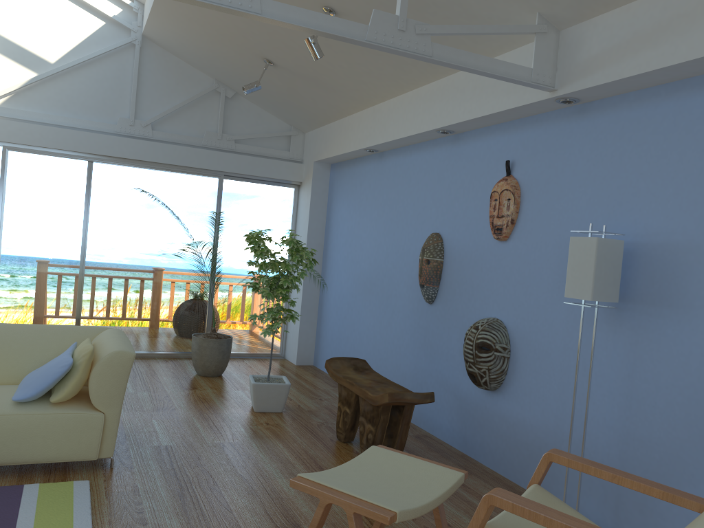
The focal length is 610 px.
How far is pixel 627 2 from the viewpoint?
2.85 metres

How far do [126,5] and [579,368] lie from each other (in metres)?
5.44

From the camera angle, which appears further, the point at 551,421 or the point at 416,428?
the point at 416,428

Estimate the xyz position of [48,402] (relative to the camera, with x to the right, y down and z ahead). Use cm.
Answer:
(-159, 73, 319)

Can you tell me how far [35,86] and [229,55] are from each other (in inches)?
74.6

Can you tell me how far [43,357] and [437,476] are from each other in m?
2.51

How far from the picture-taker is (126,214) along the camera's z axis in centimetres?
614

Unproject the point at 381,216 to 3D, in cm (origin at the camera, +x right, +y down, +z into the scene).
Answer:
(27, -43, 543)

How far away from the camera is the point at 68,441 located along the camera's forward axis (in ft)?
10.3

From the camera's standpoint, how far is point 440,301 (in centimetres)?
448

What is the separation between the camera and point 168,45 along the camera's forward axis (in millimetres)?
6051

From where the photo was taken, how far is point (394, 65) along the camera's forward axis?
442 centimetres

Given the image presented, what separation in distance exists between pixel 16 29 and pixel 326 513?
18.2 ft

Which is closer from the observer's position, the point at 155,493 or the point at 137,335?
the point at 155,493

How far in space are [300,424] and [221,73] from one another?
12.1 feet

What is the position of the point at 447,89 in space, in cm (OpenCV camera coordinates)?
(66, -121, 422)

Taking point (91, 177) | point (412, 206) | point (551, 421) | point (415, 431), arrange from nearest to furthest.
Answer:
point (551, 421) < point (415, 431) < point (412, 206) < point (91, 177)

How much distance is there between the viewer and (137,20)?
6.10m

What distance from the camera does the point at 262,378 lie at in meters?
4.82

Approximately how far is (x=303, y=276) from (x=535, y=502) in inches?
123

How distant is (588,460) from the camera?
2237 millimetres

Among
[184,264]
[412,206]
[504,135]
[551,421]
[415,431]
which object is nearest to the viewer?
[551,421]

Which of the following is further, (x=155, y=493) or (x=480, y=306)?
(x=480, y=306)
